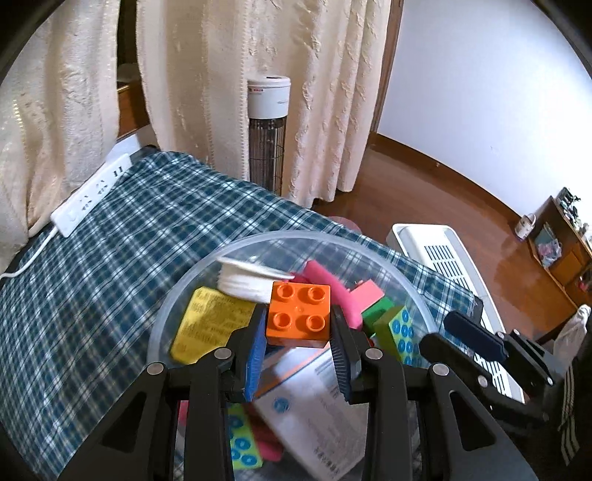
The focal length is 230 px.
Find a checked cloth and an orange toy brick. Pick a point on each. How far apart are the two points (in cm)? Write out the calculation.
Checked cloth: pixel (115, 254), depth ≈ 21.4 cm
Orange toy brick: pixel (299, 308), depth ≈ 11.2 cm
Offset in the image plane ≈ 22.3 cm
Depth offset = 21.4 − 11.2 = 10.2 cm
Straight-line distance = √(offset in the image plane² + depth offset²) = √(22.3² + 10.2²) = 24.5 cm
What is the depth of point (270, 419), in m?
0.102
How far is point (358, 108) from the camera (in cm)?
100.5
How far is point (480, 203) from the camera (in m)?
1.804
